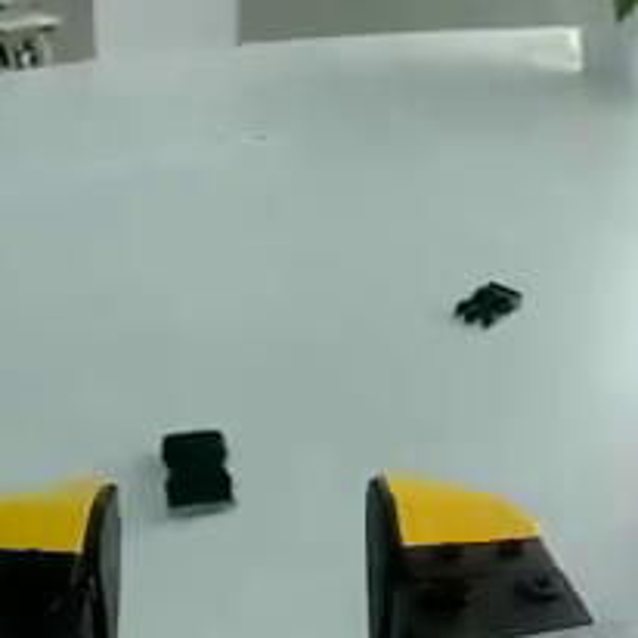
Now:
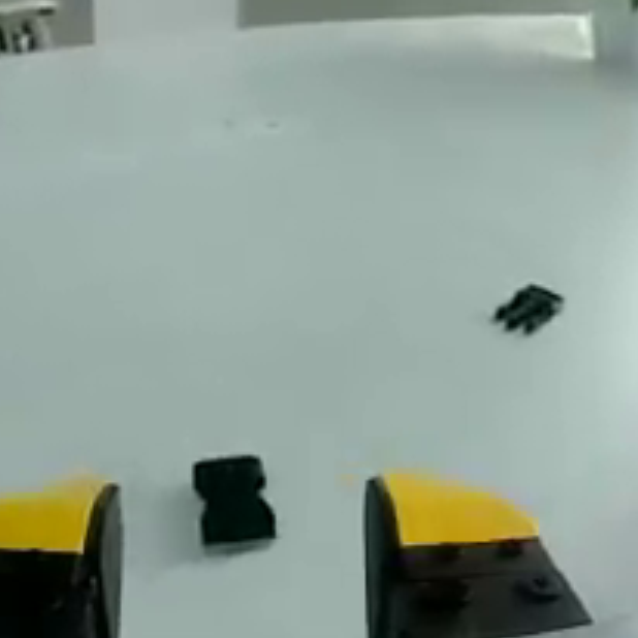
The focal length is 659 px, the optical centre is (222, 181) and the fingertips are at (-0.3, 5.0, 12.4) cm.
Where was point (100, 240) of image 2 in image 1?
[93, 244]
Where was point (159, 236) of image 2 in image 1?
[149, 242]
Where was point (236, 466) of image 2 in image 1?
[201, 439]
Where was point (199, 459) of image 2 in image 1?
[167, 433]
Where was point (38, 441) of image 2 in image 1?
[31, 443]
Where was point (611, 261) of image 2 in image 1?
[600, 271]
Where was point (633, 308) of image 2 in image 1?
[624, 317]
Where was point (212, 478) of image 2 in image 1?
[178, 450]
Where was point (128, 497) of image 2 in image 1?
[125, 494]
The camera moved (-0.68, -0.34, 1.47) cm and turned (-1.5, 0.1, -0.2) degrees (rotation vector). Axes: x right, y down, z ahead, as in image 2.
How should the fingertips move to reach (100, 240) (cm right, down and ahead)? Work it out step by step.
Match in image 1: (93, 244)
Lens distortion: too large to triangulate
Depth ≈ 33.7 cm
Right of the camera = (x − centre x) × depth ÷ focal length = (100 − 222) × 33.7 ÷ 659 = -6.2 cm
Down from the camera = (y − centre y) × depth ÷ focal length = (240 − 181) × 33.7 ÷ 659 = 3.0 cm
From the fingertips = (right, down, depth) − fingertips = (-6.2, 3.0, 33.7) − (-0.3, 5.0, 12.4) = (-5.9, -2.0, 21.3) cm
Would closing now pinch that exact spot? no
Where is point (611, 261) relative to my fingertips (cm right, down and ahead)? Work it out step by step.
Match in image 1: (600, 271)
Lens distortion: too large to triangulate
Depth ≈ 29.2 cm
Right of the camera ≈ 19.9 cm
Down from the camera ≈ 4.1 cm
From the fingertips = (right, down, depth) − fingertips = (19.9, 4.1, 29.2) − (-0.3, 5.0, 12.4) = (20.2, -0.9, 16.8) cm
Would closing now pinch that exact spot? no
